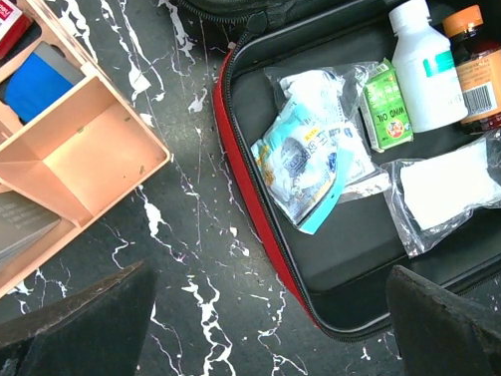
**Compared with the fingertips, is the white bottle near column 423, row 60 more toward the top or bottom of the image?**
The white bottle near column 423, row 60 is closer to the top edge than the fingertips.

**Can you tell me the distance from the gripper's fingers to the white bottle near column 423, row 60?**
The white bottle near column 423, row 60 is 24.1 cm away.

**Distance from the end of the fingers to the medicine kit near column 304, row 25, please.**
Approximately 17.5 cm.

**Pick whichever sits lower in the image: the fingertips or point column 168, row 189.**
The fingertips are lower in the image.

